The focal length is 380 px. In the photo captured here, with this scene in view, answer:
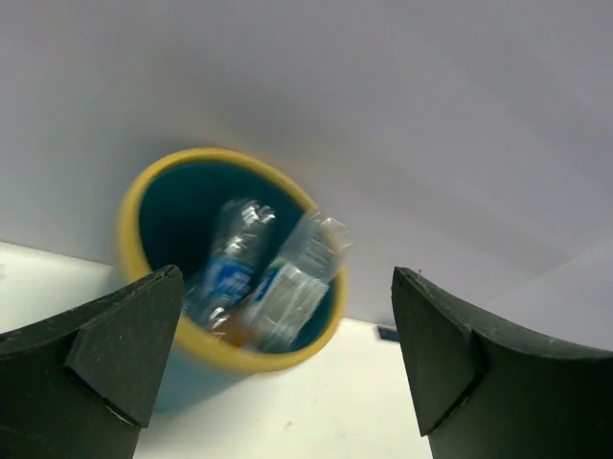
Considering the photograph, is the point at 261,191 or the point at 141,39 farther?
the point at 261,191

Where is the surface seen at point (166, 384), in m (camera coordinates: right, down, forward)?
(-0.138, 0.157, 0.387)

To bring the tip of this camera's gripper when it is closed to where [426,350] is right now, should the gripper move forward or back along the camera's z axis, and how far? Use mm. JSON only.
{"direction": "back", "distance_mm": 42}

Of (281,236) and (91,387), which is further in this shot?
(281,236)

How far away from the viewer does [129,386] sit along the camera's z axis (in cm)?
10.3

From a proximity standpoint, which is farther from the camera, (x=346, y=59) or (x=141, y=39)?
(x=346, y=59)

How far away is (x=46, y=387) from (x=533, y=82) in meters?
0.519

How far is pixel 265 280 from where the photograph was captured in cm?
40.6

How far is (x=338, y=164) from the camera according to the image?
48.3 centimetres

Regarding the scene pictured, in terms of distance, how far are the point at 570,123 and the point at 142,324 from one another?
0.570m

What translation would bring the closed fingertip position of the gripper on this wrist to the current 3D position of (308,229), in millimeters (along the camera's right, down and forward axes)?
(16, -21, 269)

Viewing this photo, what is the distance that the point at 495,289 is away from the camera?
0.820 m

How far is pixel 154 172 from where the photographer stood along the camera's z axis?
1.148 feet

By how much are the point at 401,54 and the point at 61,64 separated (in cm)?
32.6

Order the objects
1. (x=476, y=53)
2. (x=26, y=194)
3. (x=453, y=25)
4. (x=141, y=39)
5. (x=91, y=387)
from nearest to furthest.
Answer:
(x=91, y=387)
(x=141, y=39)
(x=453, y=25)
(x=476, y=53)
(x=26, y=194)

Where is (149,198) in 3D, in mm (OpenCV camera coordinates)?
(-147, -34, 369)

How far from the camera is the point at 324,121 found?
1.415 feet

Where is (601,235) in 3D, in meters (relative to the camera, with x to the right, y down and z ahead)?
(0.573, 0.005, 0.705)

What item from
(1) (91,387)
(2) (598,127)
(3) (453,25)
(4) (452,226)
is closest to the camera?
(1) (91,387)

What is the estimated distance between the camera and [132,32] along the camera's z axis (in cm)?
32.6

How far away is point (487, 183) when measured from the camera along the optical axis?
21.60 inches

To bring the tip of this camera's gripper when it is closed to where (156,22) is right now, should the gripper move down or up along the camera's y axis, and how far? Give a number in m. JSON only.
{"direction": "up", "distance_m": 0.199}

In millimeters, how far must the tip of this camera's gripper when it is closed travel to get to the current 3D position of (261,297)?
259

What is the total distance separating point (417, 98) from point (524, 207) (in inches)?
12.36

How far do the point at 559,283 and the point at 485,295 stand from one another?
0.475ft

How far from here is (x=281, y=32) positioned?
34.8 centimetres

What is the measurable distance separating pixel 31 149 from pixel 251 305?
0.948 ft
